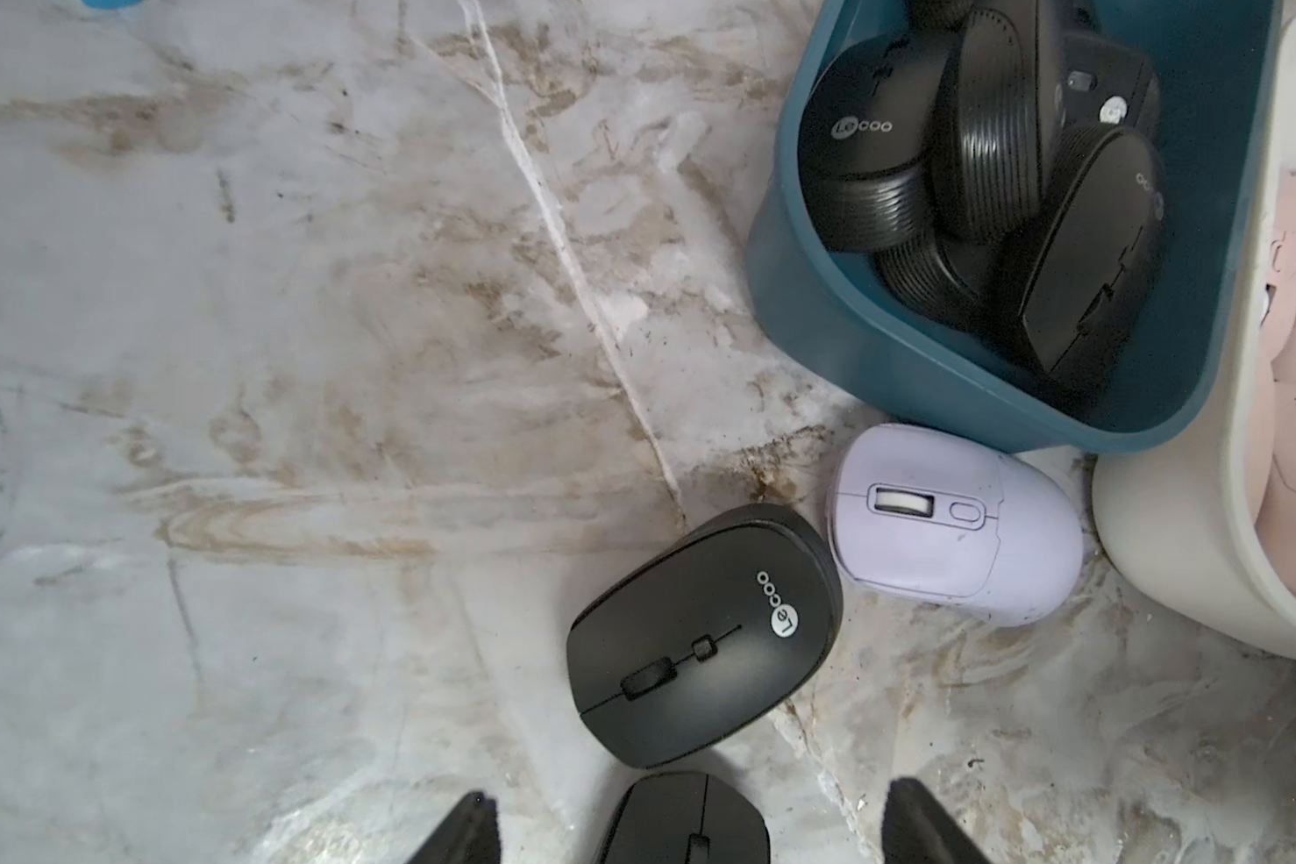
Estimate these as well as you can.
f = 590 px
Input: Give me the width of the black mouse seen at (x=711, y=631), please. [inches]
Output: about 2.2 in
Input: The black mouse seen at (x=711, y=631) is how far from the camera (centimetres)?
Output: about 18.2 cm
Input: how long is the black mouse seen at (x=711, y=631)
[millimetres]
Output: about 94 mm
